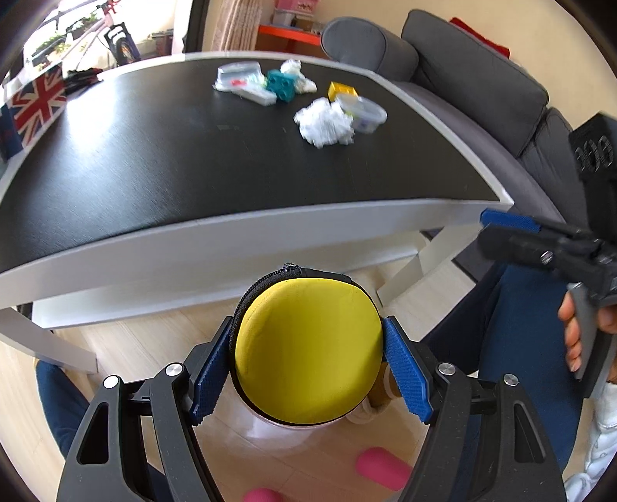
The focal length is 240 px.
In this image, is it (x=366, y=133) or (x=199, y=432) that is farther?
(x=199, y=432)

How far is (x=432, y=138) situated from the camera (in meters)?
0.31

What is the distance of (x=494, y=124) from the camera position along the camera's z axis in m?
0.74

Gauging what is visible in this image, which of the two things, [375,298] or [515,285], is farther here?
[375,298]

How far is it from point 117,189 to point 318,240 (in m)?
0.15

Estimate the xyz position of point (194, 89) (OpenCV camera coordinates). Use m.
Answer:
(-0.141, -0.201, 0.221)

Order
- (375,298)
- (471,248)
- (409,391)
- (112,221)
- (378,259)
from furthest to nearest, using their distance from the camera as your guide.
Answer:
1. (471,248)
2. (375,298)
3. (378,259)
4. (112,221)
5. (409,391)

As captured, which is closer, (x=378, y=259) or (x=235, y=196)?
(x=235, y=196)

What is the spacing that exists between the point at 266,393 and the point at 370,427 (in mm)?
538

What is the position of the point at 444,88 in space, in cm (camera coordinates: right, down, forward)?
(62.6, -77.0, 78.6)

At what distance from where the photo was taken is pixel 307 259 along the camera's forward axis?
39.2cm

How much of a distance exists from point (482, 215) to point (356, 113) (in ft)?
0.51

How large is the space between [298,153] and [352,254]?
27.8 centimetres

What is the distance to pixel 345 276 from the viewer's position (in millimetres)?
107

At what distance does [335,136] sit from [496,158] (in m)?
0.64

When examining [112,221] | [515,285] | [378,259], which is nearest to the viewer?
[112,221]

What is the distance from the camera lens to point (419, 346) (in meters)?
0.08

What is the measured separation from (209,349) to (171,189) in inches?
3.94

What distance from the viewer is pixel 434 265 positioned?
461mm

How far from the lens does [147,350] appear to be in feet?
1.38

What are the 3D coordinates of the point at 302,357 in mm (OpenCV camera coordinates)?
(-3, 43, 90)

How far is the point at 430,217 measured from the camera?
0.701 ft

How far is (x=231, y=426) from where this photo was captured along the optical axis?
38.7 cm
